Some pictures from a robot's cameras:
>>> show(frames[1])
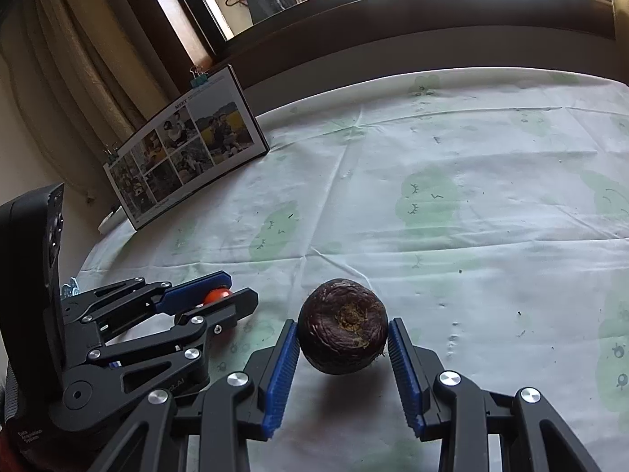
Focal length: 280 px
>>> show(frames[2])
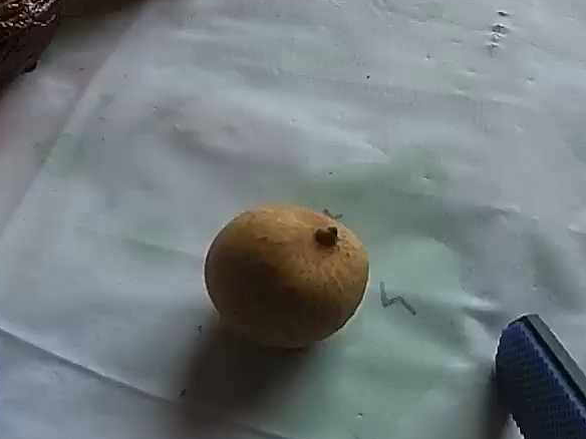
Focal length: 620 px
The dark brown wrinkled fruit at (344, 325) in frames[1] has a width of 4 cm.
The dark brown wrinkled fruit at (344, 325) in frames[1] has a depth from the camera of 11 cm.
